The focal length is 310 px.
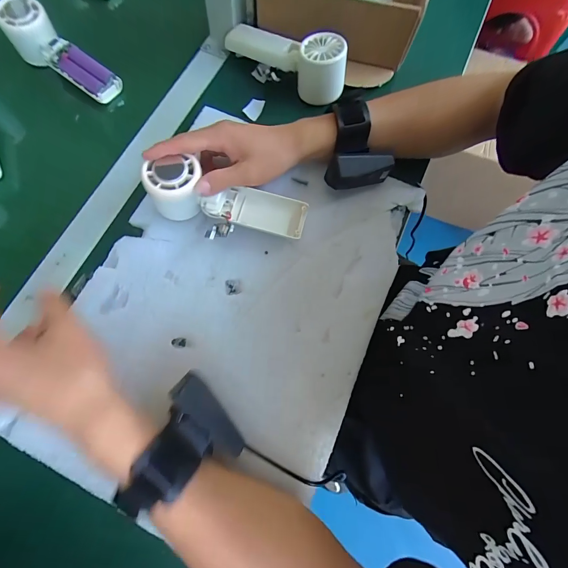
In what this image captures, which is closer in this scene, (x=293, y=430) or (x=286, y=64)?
(x=293, y=430)

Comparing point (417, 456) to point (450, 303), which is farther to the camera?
point (450, 303)

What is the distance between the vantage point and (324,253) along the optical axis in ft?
1.062

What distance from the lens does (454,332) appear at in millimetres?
270

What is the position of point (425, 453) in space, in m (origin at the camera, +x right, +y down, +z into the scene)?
(0.106, 0.130, 0.250)

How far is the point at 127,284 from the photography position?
305mm

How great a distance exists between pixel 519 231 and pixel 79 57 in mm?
528

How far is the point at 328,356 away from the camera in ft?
0.986

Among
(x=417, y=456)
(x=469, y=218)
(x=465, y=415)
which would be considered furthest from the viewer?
(x=469, y=218)

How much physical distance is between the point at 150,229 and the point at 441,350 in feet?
0.981

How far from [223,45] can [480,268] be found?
0.423m

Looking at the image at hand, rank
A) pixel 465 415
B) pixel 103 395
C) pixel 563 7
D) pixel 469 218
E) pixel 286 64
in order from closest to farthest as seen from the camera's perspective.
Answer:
pixel 103 395 < pixel 465 415 < pixel 286 64 < pixel 469 218 < pixel 563 7

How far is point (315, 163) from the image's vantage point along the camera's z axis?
0.343 meters

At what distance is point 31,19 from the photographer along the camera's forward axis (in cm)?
35.4

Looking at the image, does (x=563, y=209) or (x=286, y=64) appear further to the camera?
(x=286, y=64)

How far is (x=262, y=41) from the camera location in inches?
15.76

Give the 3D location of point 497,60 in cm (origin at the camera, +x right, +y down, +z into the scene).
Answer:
(69.1, -73.3, 106.3)

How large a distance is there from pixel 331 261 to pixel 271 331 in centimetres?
9.4

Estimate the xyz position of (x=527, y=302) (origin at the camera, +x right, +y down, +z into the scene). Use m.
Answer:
(0.167, 0.013, 0.231)

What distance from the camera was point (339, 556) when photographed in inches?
9.04

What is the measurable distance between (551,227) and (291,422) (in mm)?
254

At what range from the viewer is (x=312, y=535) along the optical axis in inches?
8.98

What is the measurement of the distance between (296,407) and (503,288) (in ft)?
0.641
